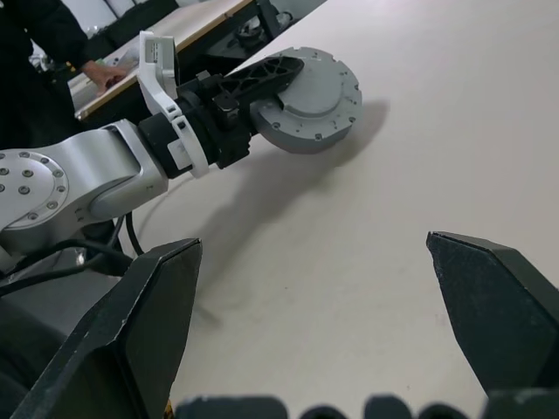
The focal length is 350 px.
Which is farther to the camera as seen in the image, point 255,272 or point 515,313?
point 255,272

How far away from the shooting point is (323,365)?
0.17m

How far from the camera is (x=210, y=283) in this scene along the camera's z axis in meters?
0.25

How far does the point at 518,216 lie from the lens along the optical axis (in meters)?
0.18

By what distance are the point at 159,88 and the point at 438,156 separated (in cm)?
19.5

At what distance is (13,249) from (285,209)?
173 millimetres

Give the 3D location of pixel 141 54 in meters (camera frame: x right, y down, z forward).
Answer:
(-0.097, -0.113, 0.250)

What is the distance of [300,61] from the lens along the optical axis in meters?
0.26

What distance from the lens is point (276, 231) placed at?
0.25 metres

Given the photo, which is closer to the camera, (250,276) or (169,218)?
(250,276)

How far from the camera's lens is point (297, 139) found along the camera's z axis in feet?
0.82

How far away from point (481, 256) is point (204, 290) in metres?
0.20

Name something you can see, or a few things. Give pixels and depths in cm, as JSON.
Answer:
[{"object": "disc", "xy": [314, 99], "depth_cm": 25.4}]

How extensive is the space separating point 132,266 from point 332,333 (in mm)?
131

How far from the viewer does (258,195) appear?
0.958ft

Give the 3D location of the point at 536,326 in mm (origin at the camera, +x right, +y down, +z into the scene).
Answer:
(48, 22, 63)

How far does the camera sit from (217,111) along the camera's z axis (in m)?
0.23
